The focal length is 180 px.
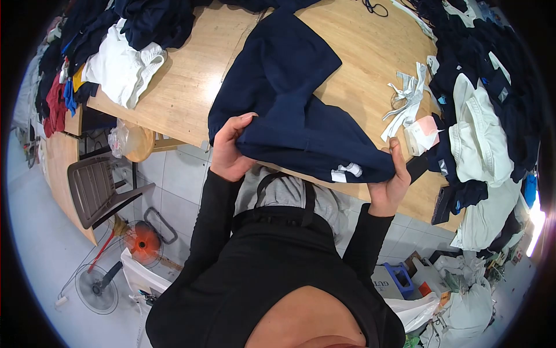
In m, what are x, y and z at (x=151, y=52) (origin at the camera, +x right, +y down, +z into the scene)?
(-0.386, -0.360, 0.333)

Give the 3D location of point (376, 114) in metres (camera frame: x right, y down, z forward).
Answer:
(0.274, -0.165, 0.434)

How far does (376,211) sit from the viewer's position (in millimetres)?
329

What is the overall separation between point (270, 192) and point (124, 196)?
178.5cm

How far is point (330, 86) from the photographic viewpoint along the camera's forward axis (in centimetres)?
41.5

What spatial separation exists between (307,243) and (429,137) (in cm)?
45.8

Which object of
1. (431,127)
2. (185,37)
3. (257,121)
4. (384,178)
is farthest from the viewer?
(431,127)

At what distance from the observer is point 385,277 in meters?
1.389

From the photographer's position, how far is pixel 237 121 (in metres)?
0.260

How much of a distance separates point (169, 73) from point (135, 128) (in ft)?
1.369

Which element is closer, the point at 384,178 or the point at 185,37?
the point at 384,178

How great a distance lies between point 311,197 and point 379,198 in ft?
0.543

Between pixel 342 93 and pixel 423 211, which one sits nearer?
pixel 342 93

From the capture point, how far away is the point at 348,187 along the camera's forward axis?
0.498 metres

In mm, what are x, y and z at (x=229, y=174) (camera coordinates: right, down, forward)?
(-92, 3, 315)

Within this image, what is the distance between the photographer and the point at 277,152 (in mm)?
304

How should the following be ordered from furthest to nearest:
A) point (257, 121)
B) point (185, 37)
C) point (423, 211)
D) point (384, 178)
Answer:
point (423, 211)
point (185, 37)
point (384, 178)
point (257, 121)

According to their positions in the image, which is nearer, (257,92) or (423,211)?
(257,92)

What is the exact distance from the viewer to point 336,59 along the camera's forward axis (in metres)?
0.387

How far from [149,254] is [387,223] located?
2.134 meters

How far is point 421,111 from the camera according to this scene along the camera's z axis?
42.6 centimetres

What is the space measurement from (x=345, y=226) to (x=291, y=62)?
0.476 meters

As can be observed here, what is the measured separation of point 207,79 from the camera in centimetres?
40.7
